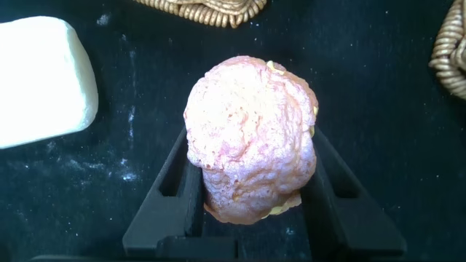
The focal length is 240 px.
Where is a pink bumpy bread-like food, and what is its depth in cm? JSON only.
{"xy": [250, 113], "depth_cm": 9.3}
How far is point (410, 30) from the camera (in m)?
0.124
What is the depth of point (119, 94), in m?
0.137
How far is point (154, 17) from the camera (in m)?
0.132
